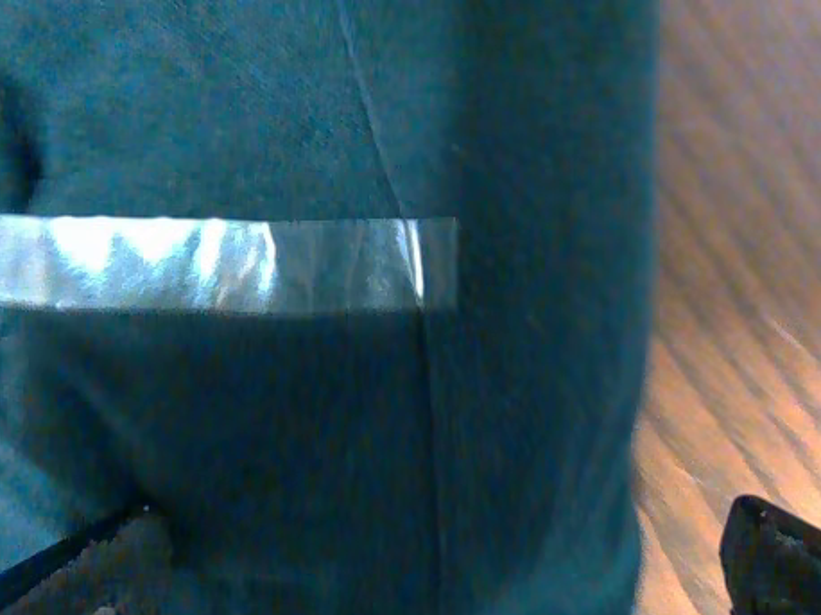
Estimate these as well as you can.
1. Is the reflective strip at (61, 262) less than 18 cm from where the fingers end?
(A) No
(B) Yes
(B) Yes
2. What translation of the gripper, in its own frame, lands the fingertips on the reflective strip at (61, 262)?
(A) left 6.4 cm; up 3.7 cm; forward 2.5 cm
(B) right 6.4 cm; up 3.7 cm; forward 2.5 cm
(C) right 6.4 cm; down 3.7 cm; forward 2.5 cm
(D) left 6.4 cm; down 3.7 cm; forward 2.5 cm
(A) left 6.4 cm; up 3.7 cm; forward 2.5 cm
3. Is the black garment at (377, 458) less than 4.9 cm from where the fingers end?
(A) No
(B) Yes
(B) Yes
